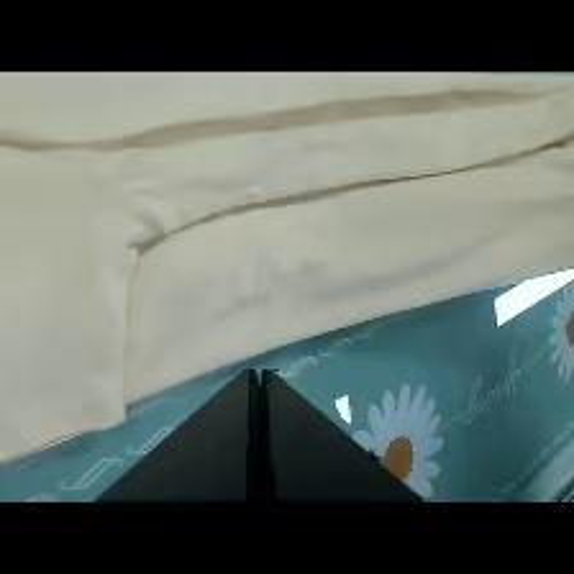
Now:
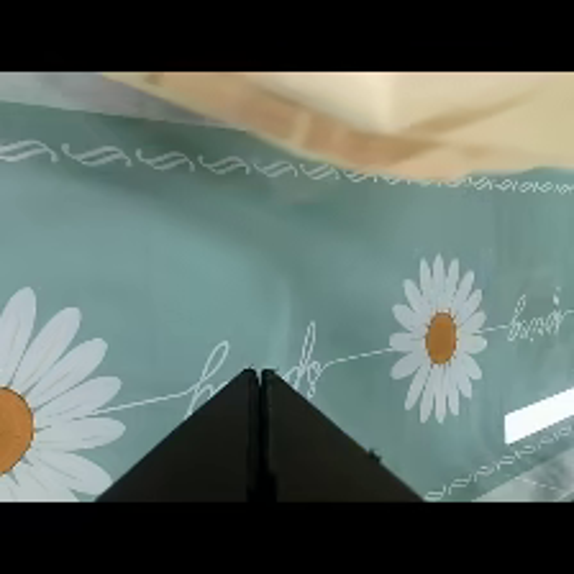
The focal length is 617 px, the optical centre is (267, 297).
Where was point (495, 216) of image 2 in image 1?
[445, 321]
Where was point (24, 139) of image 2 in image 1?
out of view
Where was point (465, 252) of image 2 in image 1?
[415, 372]
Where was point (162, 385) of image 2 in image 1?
out of view
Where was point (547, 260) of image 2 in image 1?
[500, 330]
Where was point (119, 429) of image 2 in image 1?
out of view
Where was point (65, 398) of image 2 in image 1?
out of view
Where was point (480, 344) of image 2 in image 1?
[437, 445]
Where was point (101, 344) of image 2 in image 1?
out of view
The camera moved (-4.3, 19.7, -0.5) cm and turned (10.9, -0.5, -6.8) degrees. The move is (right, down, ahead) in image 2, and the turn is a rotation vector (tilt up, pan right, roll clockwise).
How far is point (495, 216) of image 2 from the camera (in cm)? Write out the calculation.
In image 1: (445, 321)
Lens distortion: small
Corrected for the turn = (445, 321) rotated by (-10.9, 0.5, 6.8) degrees = (445, 463)
Parallax in y = 463 − 216 = 247 px
Pixels from centre = 463 − 297 = 166 px
Depth = (focal length × move down − pixels from centre × move ahead) / parallax = (617 × 19.7 − 166 × (-0.5)) / 247 = (12154.9 − (-83)) / 247 = 12237.9 / 247 = 49.5 cm
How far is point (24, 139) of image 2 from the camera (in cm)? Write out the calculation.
In image 1: out of view, so can't triangulate
Depth ≈ 25.2 cm
